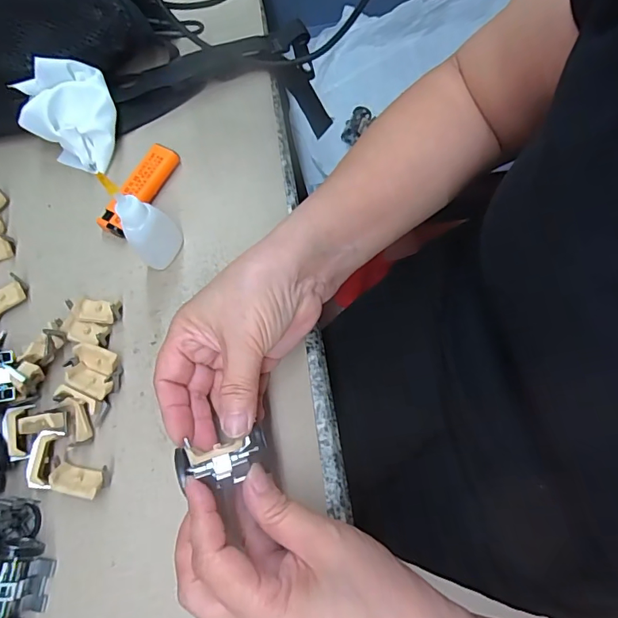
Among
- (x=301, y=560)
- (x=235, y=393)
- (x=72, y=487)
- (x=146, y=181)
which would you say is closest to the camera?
(x=301, y=560)

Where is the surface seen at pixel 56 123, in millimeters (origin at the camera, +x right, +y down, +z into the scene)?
(-197, -144, 349)

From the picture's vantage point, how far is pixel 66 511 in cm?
28.9

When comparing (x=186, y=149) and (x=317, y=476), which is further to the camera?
(x=186, y=149)

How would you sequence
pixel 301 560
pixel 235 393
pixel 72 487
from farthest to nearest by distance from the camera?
pixel 72 487, pixel 235 393, pixel 301 560

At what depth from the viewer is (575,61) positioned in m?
0.206

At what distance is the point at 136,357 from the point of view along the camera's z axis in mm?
317

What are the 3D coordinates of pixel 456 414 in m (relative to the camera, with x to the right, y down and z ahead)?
(0.121, 0.087, 0.387)

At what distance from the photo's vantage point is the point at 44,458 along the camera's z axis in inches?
11.39

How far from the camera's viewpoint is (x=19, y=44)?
344 mm

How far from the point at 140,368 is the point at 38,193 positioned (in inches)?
7.27

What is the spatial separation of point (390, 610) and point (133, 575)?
6.26 inches

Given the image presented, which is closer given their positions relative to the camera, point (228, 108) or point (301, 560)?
point (301, 560)

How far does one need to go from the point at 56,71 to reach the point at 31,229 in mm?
125

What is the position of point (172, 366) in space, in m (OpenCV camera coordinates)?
(-0.081, 0.033, 0.267)

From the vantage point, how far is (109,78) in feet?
1.252

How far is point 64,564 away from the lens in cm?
27.7

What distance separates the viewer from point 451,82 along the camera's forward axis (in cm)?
31.9

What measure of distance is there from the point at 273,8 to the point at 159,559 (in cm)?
77.6

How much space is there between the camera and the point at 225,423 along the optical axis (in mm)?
246

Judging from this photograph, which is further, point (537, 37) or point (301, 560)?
point (537, 37)

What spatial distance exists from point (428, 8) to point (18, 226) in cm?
68.4

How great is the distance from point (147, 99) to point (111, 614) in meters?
0.369
